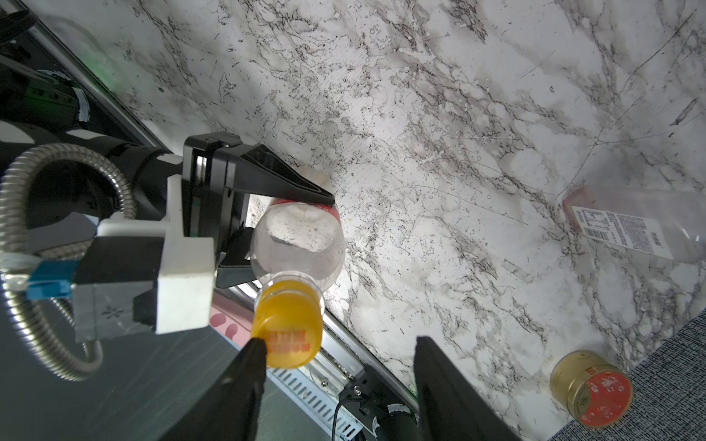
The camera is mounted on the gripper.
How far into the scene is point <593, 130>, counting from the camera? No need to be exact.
34 cm
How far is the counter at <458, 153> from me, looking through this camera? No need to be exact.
33 cm
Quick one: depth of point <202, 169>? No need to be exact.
15 cm
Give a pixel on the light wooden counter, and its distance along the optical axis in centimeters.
no light wooden counter in view
